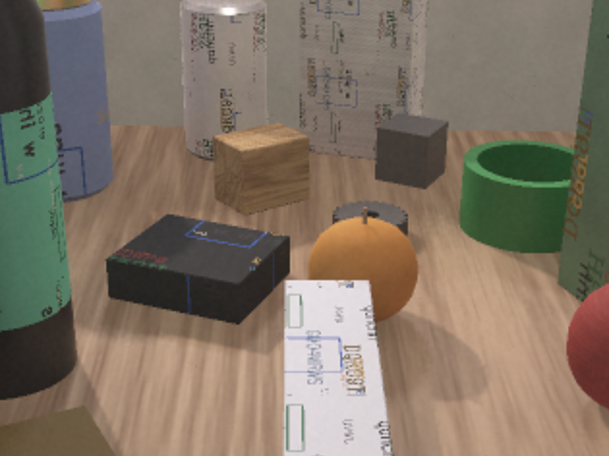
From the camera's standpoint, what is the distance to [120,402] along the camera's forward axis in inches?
22.74

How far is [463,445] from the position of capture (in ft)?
1.782

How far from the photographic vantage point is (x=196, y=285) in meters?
0.655

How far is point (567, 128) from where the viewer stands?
130.9 centimetres

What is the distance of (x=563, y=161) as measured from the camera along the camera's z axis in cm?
80.0

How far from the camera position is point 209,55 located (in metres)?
0.864

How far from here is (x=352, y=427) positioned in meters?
0.484

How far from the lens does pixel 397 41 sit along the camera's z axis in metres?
0.868
